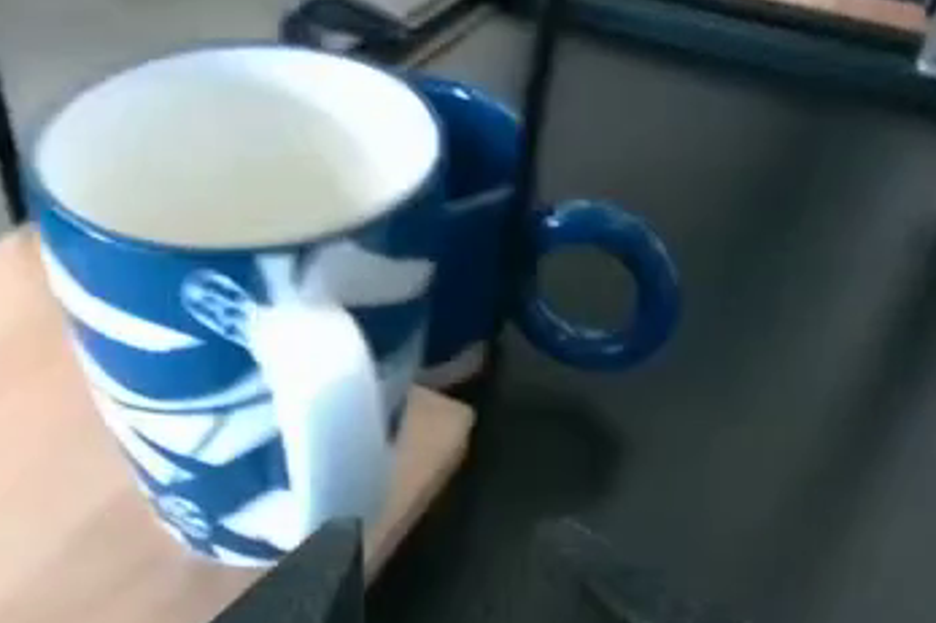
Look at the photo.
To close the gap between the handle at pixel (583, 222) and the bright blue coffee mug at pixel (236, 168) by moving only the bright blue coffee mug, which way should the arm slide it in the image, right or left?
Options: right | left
right
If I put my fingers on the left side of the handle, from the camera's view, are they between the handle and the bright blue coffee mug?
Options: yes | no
yes
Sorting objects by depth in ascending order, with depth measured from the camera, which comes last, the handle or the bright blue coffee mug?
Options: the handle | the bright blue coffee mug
the handle
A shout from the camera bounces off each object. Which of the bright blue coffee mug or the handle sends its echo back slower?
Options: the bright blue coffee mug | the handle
the handle
